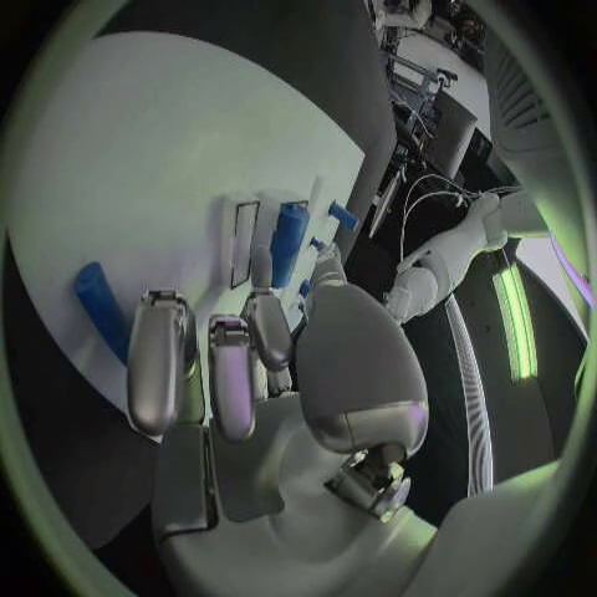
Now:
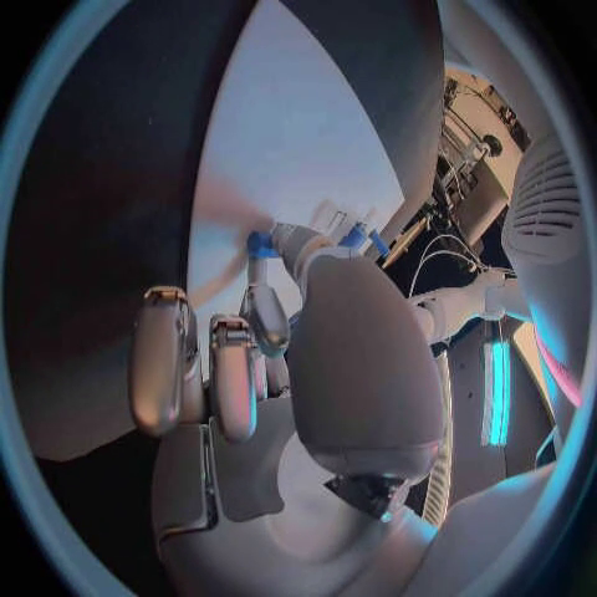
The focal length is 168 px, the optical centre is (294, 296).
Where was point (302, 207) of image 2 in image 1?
[180, 228]
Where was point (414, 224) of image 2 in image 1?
[390, 180]
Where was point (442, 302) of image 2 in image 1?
[438, 252]
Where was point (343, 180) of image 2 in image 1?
[235, 158]
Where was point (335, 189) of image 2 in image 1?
[225, 177]
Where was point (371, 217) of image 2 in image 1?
[321, 188]
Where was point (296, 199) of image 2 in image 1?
[160, 226]
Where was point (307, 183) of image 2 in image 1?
[164, 196]
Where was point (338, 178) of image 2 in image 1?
[222, 159]
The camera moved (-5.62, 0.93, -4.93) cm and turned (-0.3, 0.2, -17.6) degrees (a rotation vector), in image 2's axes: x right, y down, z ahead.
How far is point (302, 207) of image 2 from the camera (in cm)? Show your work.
Same point in image 1: (180, 228)
Lens distortion: too large to triangulate
Depth by eye ≈ 12.4 cm
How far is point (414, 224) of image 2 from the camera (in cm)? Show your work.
Same point in image 1: (390, 180)
Lens distortion: too large to triangulate
Depth by eye ≈ 131.1 cm
